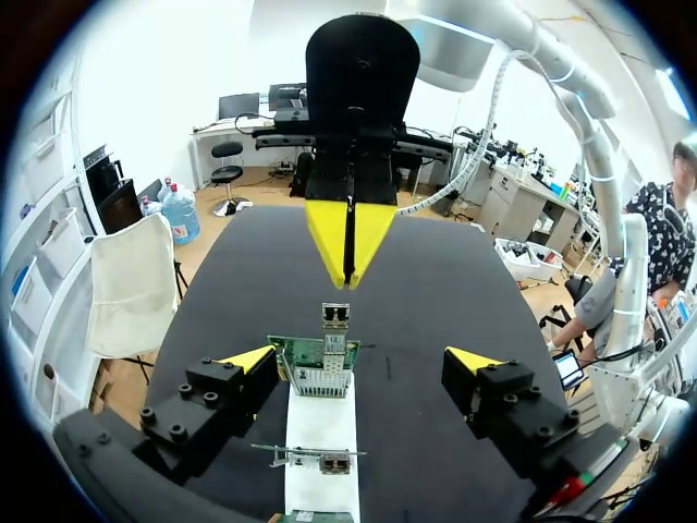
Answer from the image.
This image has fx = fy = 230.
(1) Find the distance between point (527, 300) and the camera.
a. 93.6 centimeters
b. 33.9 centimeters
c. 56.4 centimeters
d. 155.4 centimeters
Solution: d.
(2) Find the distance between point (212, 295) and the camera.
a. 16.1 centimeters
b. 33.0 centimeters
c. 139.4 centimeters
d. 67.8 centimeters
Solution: b.
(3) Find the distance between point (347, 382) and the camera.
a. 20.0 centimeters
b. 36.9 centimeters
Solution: a.
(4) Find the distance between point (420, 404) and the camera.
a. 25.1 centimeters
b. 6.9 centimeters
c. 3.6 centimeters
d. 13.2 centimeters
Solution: a.
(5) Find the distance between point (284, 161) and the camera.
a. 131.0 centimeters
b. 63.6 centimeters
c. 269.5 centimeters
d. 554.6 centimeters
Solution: c.
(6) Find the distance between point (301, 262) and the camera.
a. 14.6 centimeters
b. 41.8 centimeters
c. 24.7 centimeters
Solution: b.
